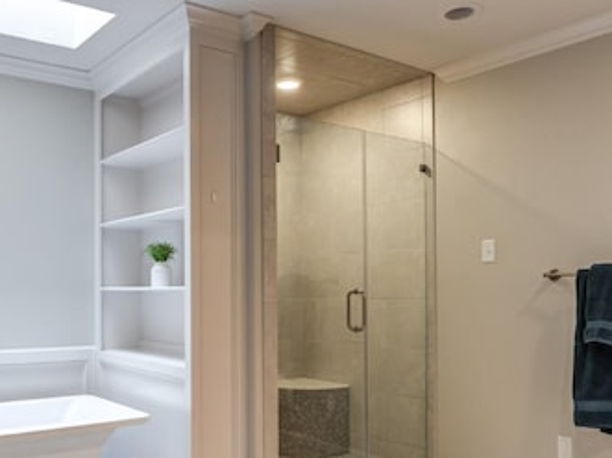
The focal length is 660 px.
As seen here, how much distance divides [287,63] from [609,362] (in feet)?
6.85

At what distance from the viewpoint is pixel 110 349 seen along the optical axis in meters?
3.72

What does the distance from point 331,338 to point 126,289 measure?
3.81ft

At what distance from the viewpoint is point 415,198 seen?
4.05 m

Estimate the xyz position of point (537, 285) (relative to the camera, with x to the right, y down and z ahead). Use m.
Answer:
(1.16, 0.30, 3.60)

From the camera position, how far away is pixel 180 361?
3.17 m

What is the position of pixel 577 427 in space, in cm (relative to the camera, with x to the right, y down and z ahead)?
(130, 97, 337)

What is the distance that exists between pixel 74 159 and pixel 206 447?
1902 mm

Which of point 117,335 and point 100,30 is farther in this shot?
point 117,335

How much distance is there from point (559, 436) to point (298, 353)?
1356mm

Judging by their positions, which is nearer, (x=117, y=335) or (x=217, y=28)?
(x=217, y=28)

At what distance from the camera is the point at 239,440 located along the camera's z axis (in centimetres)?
309

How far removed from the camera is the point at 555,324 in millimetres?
3514

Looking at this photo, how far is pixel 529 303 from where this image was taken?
3.62m

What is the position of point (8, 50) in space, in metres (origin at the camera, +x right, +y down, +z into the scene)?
(-1.58, -0.95, 3.41)

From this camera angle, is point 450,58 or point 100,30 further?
point 450,58

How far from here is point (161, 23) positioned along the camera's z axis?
10.5 ft

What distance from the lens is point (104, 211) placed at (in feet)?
12.7

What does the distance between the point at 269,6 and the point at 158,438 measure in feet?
7.05

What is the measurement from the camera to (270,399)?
312 centimetres

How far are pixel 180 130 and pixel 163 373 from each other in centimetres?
120
